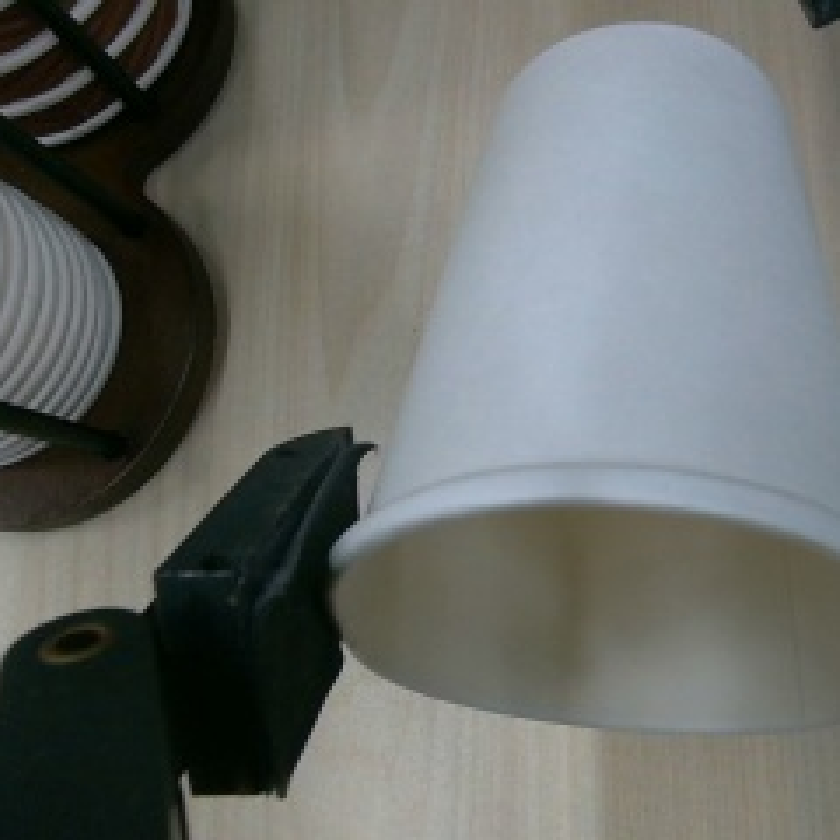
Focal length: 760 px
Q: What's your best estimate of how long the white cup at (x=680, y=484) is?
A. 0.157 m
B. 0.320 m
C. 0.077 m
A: C
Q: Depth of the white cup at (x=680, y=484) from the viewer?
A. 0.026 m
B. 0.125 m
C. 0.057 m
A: C
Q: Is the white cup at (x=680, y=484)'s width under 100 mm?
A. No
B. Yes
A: B
